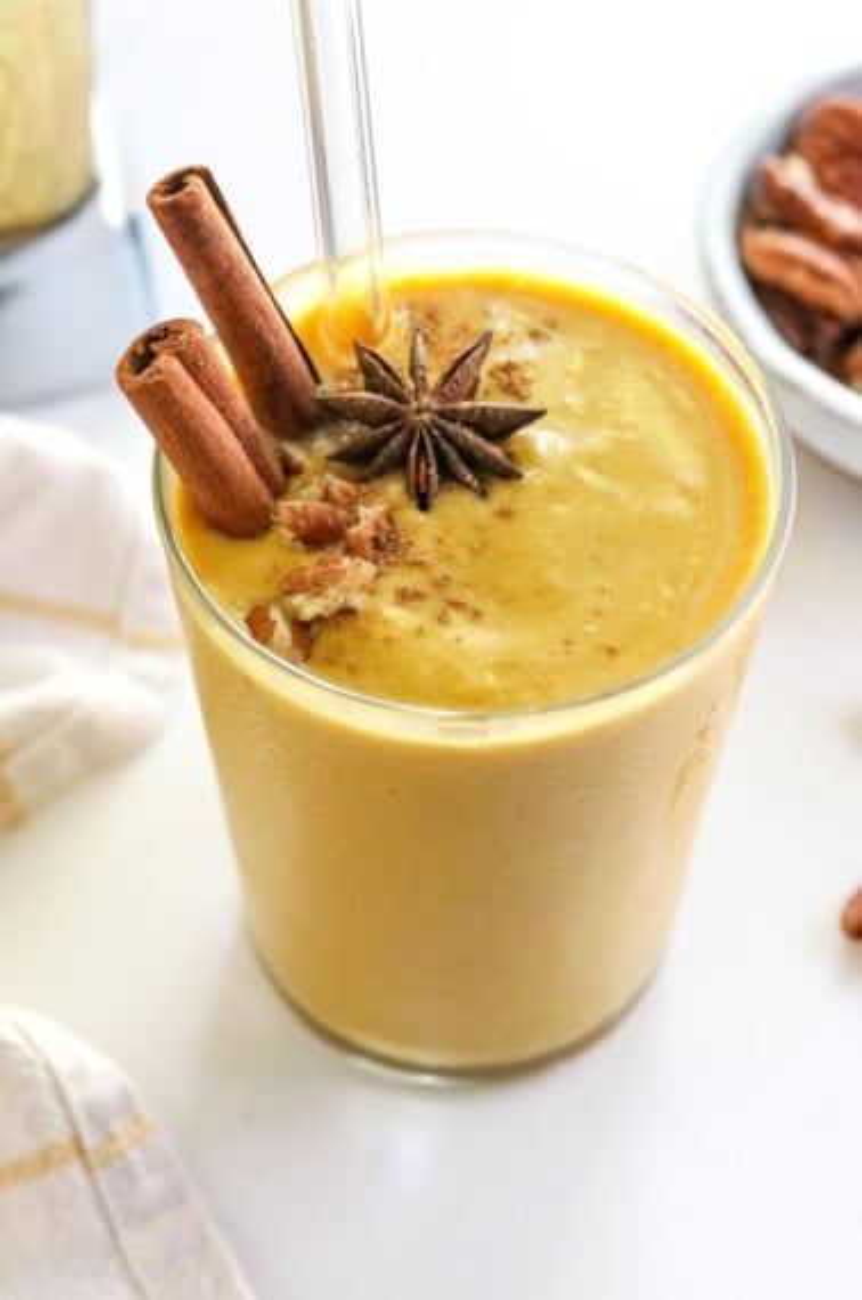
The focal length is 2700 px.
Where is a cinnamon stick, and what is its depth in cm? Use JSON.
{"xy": [238, 299], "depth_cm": 35.9}
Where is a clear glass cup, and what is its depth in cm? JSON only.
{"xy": [477, 808], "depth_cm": 35.0}
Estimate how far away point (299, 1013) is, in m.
0.418
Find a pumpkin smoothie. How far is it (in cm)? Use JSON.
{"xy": [489, 655], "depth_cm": 34.4}
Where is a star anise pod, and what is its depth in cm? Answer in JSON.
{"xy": [427, 423], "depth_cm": 35.9}
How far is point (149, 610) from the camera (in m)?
0.457
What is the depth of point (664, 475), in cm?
36.3
